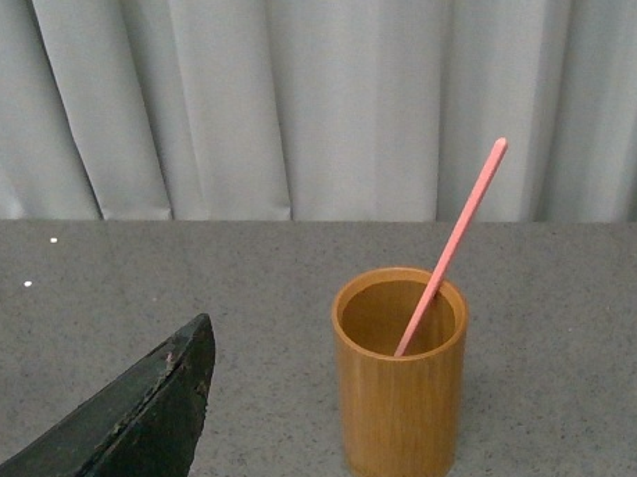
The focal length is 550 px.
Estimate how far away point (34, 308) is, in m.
0.517
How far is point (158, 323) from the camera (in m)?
0.499
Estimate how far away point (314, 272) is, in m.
0.559
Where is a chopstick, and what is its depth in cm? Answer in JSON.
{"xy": [460, 226], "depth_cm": 33.4}
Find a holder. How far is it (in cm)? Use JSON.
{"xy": [400, 420], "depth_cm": 31.8}
